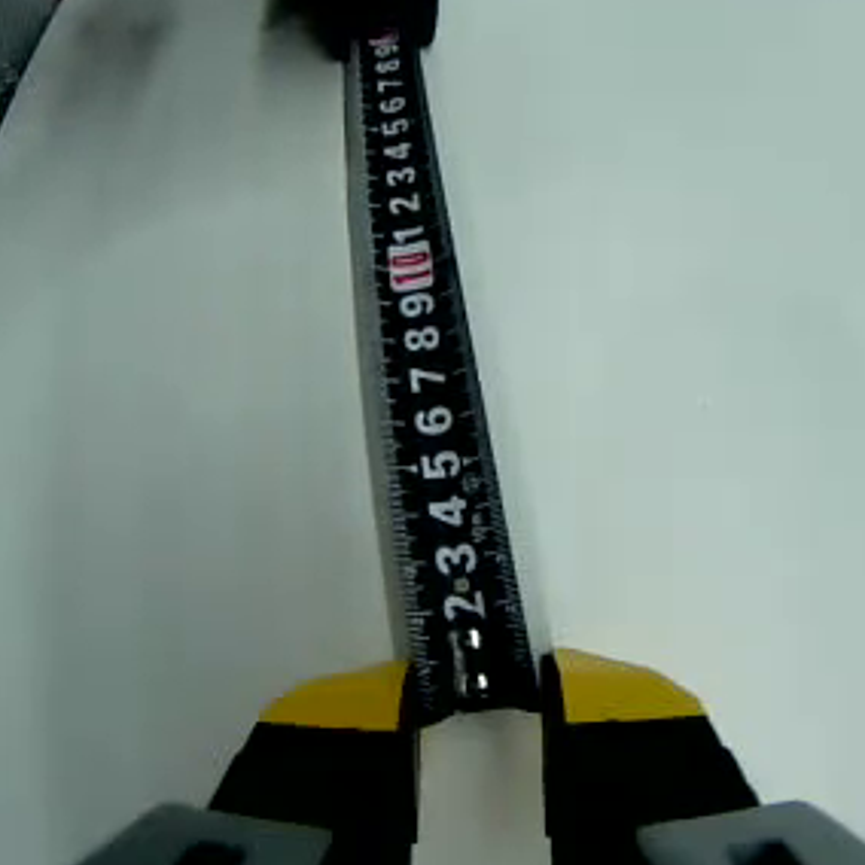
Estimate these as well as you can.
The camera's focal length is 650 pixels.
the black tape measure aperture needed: 0.02 m
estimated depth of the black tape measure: 0.12 m
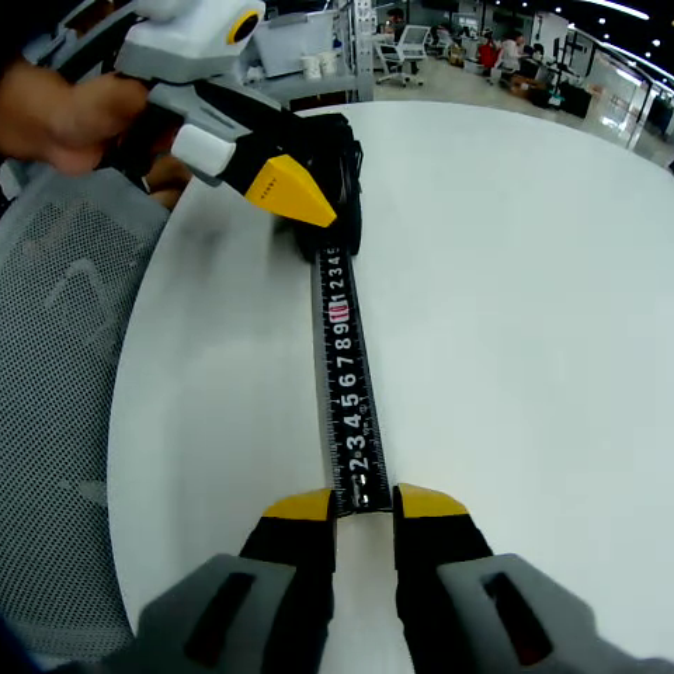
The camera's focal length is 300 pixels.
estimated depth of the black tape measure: 0.11 m
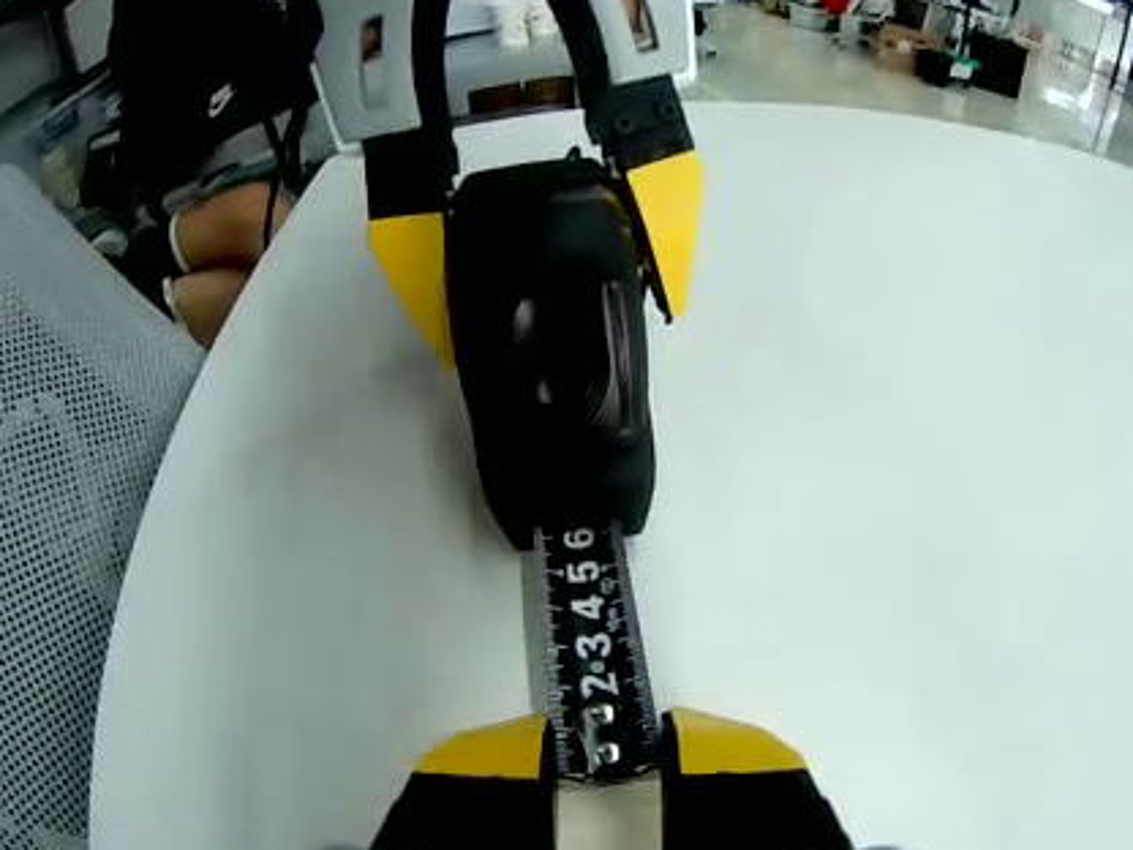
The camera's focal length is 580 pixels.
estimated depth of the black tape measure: 0.12 m
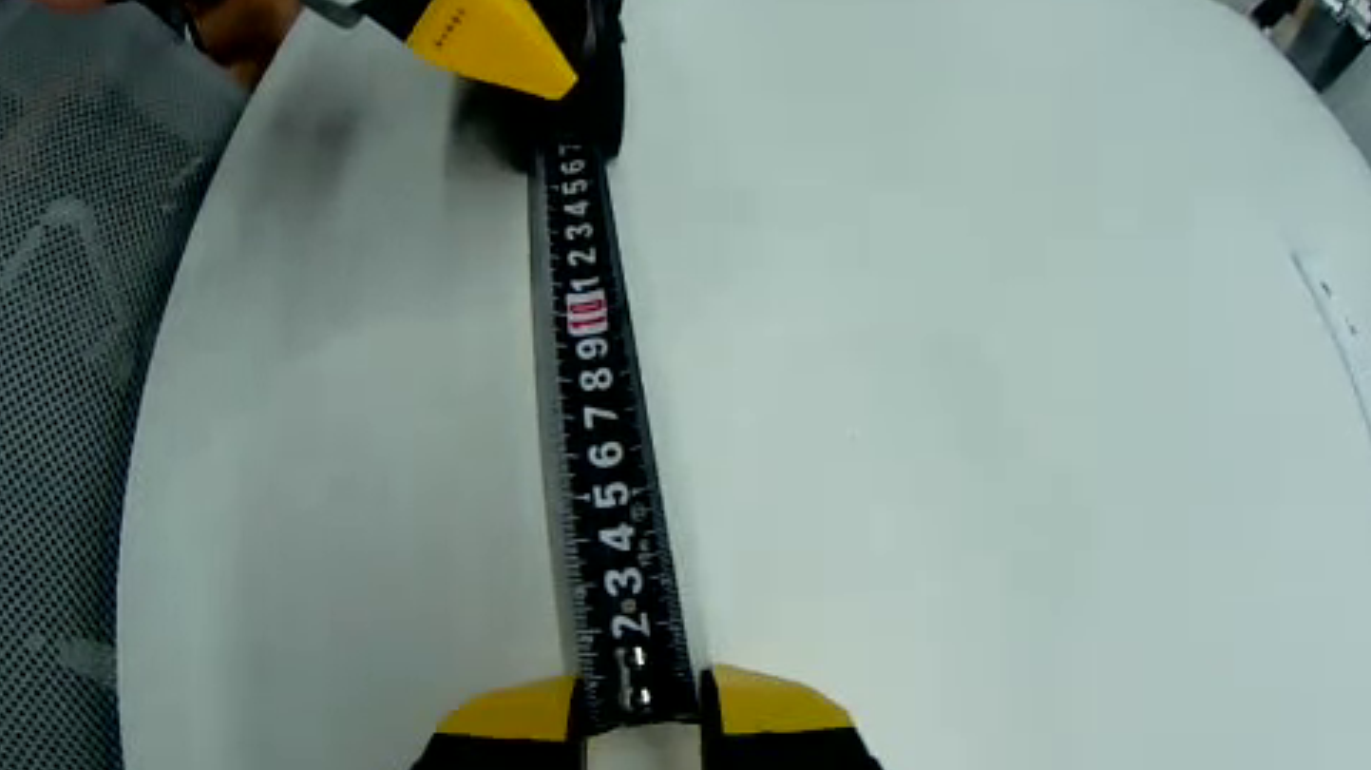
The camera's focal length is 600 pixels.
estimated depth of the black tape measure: 0.11 m
